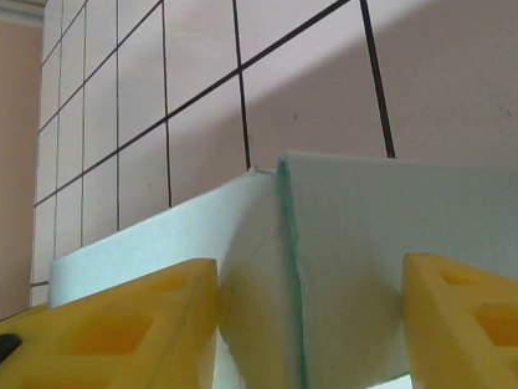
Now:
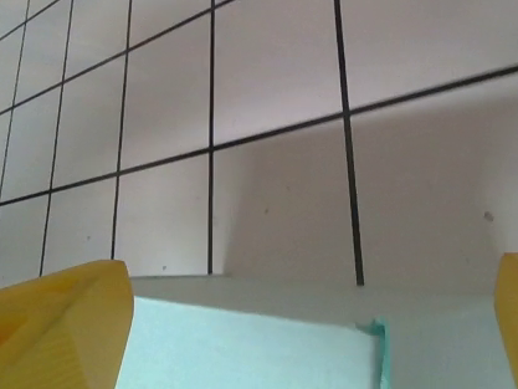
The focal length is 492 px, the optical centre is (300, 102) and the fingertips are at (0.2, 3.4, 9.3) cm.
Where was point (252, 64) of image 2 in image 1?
out of view
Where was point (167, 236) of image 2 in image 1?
[211, 167]
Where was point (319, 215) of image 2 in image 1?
[345, 106]
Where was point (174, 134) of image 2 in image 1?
[208, 66]
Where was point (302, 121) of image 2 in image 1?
[318, 12]
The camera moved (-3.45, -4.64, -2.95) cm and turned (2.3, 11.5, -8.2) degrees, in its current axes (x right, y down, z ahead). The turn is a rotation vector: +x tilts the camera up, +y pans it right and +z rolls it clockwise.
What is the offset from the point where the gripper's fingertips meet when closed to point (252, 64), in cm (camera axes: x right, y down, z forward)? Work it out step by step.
Same point in image 1: out of view, so can't triangulate
Estimated depth ≈ 30.4 cm
Right of the camera = (x − centre x) × depth / focal length = (252 − 300) × 30.4 / 492 = -3.0 cm
Down from the camera = (y − centre y) × depth / focal length = (64 − 102) × 30.4 / 492 = -2.3 cm
From the fingertips = (right, down, depth) − fingertips = (-3.0, -2.3, 30.4) − (0.2, 3.4, 9.3) = (-3.2, -5.7, 21.1) cm
Would closing now pinch that exact spot? no
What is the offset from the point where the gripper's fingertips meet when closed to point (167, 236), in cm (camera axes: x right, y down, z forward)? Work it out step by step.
Same point in image 1: (211, 167)
Lens distortion: small
With the camera's turn undone = (211, 167) rotated by (-2.3, -11.5, 8.2) degrees = (92, 170)
Disparity in x = 92 − 167 = -75 px
Pixels from centre = 92 − 300 = -208 px
Depth = (focal length × move right − pixels from centre × move ahead) / disparity = (492 × (-3.45) − (-208) × (-2.95)) / (-75) = (-1697.4 − 613.6) / (-75) = -2311 / (-75) = 30.8 cm
Right of the camera = (x − centre x) × depth / focal length = (167 − 300) × 30.8 / 492 = -8.3 cm
Down from the camera = (y − centre y) × depth / focal length = (236 − 102) × 30.8 / 492 = 8.4 cm
From the fingertips = (right, down, depth) − fingertips = (-8.3, 8.4, 30.8) − (0.2, 3.4, 9.3) = (-8.5, 5.0, 21.5) cm
Would closing now pinch that exact spot? no
